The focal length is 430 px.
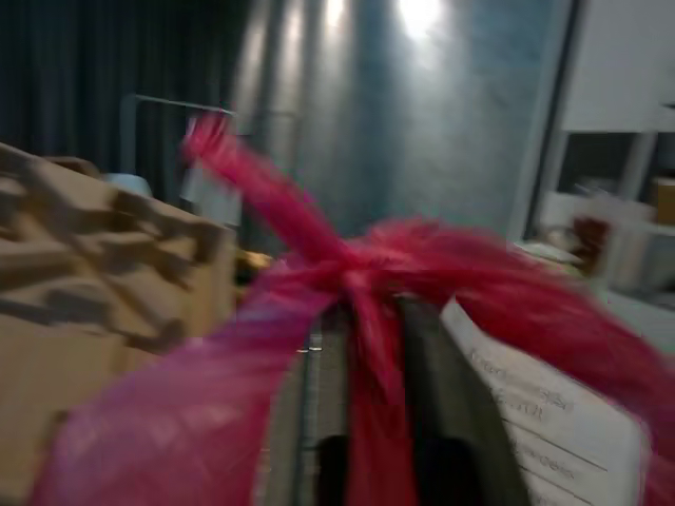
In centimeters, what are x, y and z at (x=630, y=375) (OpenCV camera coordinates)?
(7.7, 3.3, 11.2)

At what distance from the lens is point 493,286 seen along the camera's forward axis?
0.118m

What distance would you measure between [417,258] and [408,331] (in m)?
0.034

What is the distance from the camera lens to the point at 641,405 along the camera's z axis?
0.110 meters

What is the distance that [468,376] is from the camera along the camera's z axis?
7.3 cm

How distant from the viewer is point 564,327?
11.5 centimetres

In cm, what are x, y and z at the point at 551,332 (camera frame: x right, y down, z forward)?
(5.8, 2.2, 11.5)

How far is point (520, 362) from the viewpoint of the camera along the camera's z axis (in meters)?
0.111

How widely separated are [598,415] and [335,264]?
2.92 inches

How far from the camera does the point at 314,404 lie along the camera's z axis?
0.069 m

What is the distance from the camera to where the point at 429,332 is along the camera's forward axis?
3.20 inches

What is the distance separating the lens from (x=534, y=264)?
0.127 metres

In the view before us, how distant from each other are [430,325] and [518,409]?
44 mm

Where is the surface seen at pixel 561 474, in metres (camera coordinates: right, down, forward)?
(0.052, 0.052, 0.099)

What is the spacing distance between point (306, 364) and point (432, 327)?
2.6 centimetres

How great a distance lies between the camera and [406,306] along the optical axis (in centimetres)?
9.0

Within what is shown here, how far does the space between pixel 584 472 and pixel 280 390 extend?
7.7 centimetres
